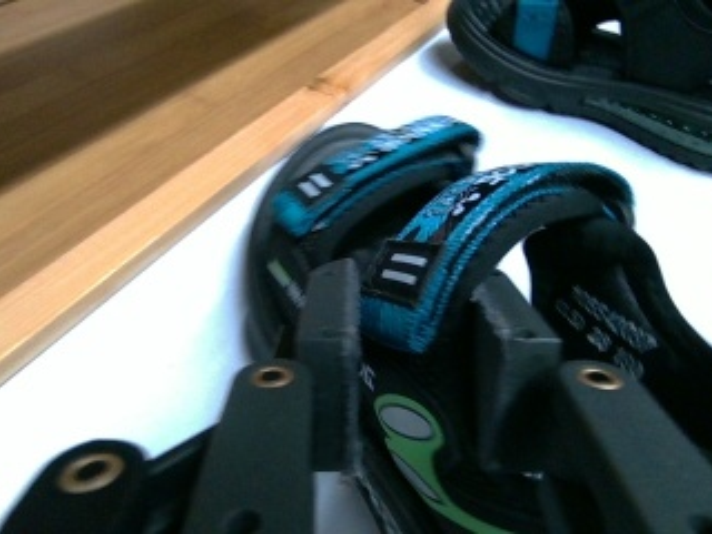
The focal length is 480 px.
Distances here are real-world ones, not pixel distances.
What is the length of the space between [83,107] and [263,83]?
8.7 cm

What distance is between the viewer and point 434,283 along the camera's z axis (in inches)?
3.53

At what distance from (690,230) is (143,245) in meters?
0.237

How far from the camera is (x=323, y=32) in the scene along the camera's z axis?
0.294m

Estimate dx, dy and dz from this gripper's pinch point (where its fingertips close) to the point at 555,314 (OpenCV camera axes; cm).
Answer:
(3.9, 0.6, 1.0)

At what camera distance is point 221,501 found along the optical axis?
0.050 m

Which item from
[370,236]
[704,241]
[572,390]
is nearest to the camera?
[572,390]

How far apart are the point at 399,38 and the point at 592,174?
0.215m

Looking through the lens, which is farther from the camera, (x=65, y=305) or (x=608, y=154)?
(x=608, y=154)

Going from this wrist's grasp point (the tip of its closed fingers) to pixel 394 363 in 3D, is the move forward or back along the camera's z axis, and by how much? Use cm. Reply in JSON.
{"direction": "back", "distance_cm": 1.9}

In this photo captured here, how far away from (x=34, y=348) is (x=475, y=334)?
137mm

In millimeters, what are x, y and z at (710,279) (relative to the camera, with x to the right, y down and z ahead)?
(151, 5, 202)

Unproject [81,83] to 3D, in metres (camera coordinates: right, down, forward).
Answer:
(-0.136, -0.091, 0.238)

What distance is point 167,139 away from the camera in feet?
0.712

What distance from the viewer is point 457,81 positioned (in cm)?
28.2

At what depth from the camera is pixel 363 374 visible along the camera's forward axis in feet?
0.319

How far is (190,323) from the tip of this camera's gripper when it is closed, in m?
0.087

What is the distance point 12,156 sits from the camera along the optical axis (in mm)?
201

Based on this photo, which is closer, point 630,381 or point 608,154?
point 630,381

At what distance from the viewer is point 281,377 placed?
71 millimetres

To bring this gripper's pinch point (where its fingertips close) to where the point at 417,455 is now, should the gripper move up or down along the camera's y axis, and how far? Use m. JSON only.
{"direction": "down", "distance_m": 0.029}

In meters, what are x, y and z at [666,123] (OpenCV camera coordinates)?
(0.158, -0.073, 0.242)

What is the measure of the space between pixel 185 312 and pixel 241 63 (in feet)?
0.523

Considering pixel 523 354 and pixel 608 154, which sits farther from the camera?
pixel 608 154

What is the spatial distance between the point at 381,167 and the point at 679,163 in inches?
7.73

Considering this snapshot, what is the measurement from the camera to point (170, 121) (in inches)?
8.88

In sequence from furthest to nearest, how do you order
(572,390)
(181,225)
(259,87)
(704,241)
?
1. (259,87)
2. (704,241)
3. (181,225)
4. (572,390)
